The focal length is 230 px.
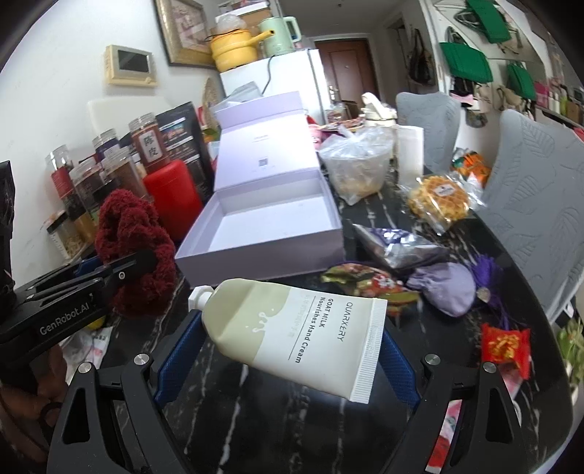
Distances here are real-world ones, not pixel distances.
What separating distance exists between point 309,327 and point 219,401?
6.08 inches

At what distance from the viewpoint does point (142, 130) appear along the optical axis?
0.32m

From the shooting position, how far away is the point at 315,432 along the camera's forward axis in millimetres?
138

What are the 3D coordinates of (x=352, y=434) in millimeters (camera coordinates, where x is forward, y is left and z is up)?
(129, -52, -148)

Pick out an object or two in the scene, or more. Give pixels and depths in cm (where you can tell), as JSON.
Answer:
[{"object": "red sachet", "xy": [505, 346]}, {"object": "plastic bag", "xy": [357, 164], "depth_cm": 35.7}, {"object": "waffle bag", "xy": [438, 197], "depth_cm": 27.0}, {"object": "box", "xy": [262, 225], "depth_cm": 40.1}, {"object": "lilac pouch", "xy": [445, 288], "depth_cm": 18.1}, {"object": "pale green hand cream tube", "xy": [292, 324], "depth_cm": 10.0}]

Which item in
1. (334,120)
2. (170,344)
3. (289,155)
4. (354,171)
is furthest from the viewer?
(334,120)

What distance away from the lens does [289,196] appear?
0.46 m

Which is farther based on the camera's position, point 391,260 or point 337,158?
point 337,158

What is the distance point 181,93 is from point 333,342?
3.382ft

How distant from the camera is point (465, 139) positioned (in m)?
1.39

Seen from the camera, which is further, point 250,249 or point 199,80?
point 199,80

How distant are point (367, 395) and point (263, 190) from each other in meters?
0.43

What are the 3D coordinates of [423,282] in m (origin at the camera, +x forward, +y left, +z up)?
(0.204, -0.143, -0.035)

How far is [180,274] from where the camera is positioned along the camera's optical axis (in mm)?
348

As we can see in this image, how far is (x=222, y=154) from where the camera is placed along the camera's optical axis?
49.2 cm

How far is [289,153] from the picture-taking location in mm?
449

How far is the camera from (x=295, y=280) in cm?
28.3

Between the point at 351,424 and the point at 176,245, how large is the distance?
1.410 ft
